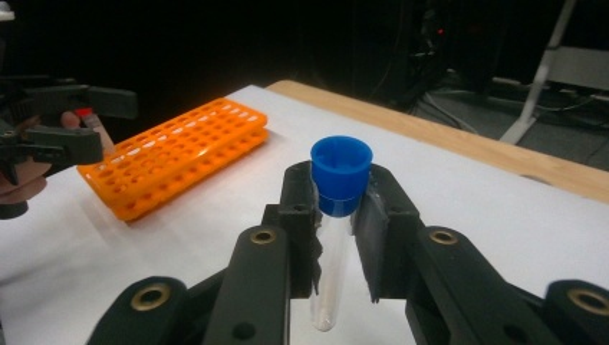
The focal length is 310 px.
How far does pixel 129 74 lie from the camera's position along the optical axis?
1.000 metres

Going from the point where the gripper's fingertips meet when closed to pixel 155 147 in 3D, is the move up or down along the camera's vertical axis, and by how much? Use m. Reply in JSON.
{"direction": "up", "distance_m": 0.041}

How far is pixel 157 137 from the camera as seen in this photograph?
0.448 metres

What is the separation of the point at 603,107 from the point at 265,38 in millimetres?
1777

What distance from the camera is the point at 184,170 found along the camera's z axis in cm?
39.6

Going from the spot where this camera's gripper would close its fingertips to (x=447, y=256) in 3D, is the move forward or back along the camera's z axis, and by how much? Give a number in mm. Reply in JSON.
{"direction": "back", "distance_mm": 48}

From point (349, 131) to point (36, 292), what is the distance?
43.6 centimetres

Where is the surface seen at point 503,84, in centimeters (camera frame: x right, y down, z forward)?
(125.9, -55.5, 195.5)

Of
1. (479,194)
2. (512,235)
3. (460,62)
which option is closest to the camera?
(512,235)

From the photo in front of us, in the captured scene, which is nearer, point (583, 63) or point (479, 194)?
point (479, 194)

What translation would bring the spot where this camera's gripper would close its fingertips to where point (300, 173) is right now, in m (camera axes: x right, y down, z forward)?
(-0.010, -0.006, -0.017)

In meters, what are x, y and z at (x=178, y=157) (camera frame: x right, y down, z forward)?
(-0.162, -0.019, 0.403)

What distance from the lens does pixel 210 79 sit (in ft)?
4.226

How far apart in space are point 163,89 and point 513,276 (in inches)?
45.40

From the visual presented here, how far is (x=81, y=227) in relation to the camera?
1.262 feet

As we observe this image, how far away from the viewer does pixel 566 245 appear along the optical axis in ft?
0.992

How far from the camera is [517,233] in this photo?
12.55 inches

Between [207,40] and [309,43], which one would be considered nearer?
[207,40]

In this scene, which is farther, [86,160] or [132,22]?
[132,22]

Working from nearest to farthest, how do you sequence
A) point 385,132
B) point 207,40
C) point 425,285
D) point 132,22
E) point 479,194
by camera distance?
point 425,285 → point 479,194 → point 385,132 → point 132,22 → point 207,40

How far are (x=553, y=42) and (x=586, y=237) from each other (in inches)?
54.91

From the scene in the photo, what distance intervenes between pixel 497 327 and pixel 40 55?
107.9 cm

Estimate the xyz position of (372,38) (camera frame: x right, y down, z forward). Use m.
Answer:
(0.327, -0.638, 1.481)

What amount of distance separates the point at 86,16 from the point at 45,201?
2.217 feet

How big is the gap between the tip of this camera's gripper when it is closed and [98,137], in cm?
17.6

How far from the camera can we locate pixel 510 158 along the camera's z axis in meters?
0.442

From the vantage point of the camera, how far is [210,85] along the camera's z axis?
129.5 cm
